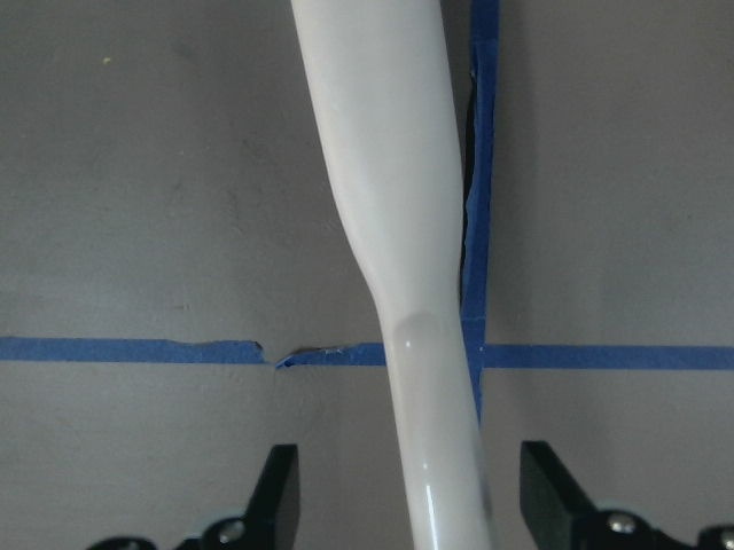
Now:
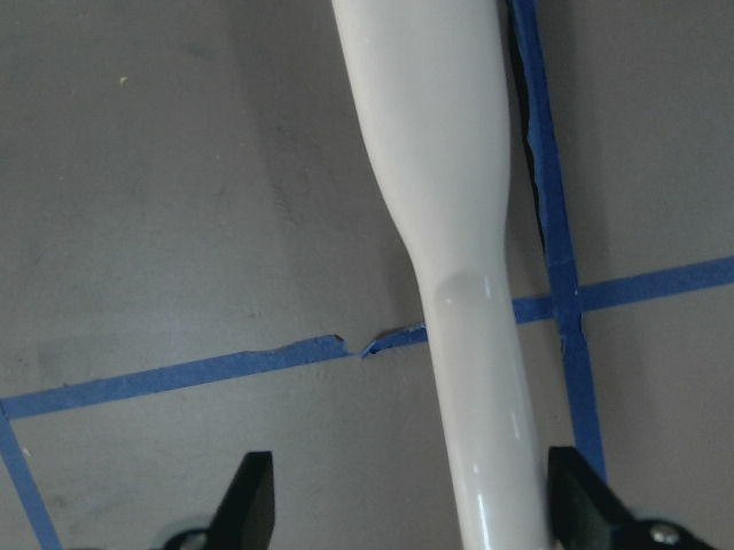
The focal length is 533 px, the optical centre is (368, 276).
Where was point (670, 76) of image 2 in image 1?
[596, 179]
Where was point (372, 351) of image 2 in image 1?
[286, 364]
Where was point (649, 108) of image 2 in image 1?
[574, 202]
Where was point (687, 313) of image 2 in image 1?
[572, 387]
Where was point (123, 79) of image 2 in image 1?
[106, 60]
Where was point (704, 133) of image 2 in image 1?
[615, 235]
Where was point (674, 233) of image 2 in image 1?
[575, 315]
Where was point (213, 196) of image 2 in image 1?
[168, 188]
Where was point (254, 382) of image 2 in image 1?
[167, 370]
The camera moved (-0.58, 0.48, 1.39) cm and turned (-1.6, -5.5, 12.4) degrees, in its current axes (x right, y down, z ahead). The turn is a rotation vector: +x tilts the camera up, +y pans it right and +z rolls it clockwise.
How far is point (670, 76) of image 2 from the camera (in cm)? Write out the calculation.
In image 1: (596, 179)
Lens distortion: small
Corrected for the turn = (596, 179) rotated by (1.6, 5.5, -12.4) degrees = (631, 104)
Shift in x = 631 − 670 = -39 px
Pixels from centre = 631 − 368 = 263 px
Depth = (focal length × move right − pixels from centre × move ahead) ÷ shift = (533 × (-0.58) − 263 × 1.39) ÷ (-39) = (-309.14 − 365.57) ÷ (-39) = -674.71 ÷ (-39) = 17.3 cm
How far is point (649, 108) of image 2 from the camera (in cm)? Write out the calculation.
In image 1: (574, 202)
Lens distortion: small
Corrected for the turn = (574, 202) rotated by (1.6, 5.5, -12.4) degrees = (612, 133)
Shift in x = 612 − 649 = -37 px
Pixels from centre = 612 − 368 = 244 px
Depth = (focal length × move right − pixels from centre × move ahead) ÷ shift = (533 × (-0.58) − 244 × 1.39) ÷ (-37) = (-309.14 − 339.16) ÷ (-37) = -648.3 ÷ (-37) = 17.5 cm
